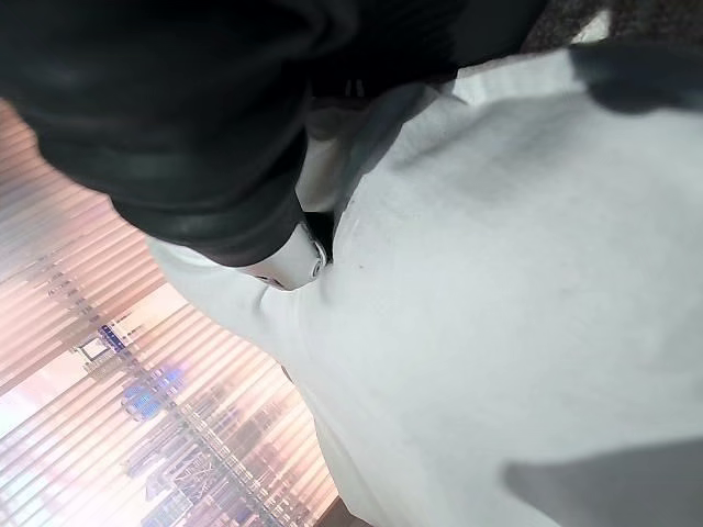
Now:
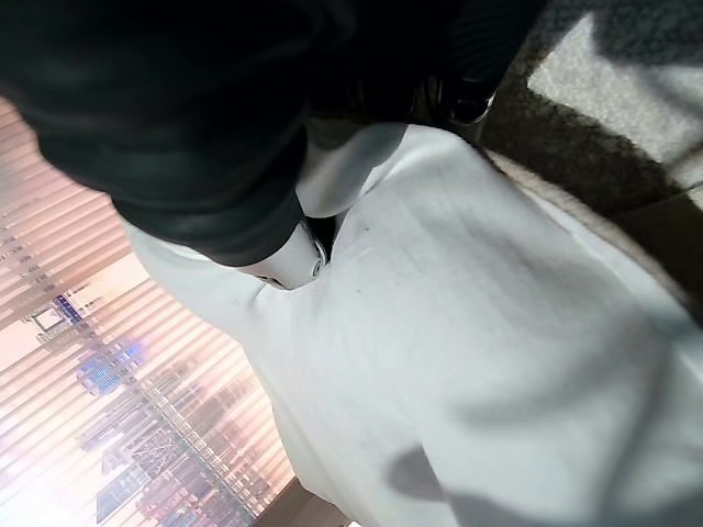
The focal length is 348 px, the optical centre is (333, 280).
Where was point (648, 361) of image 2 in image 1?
out of view
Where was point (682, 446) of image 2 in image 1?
out of view
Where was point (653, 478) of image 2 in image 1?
out of view
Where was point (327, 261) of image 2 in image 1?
moved
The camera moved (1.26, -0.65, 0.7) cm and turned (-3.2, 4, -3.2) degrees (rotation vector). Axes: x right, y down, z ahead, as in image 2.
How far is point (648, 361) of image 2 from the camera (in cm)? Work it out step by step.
Same point in image 1: out of view, so can't triangulate
Depth by eye ≈ 6.9 cm
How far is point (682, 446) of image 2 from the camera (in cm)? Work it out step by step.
Same point in image 1: out of view, so can't triangulate
Depth by eye ≈ 6.5 cm
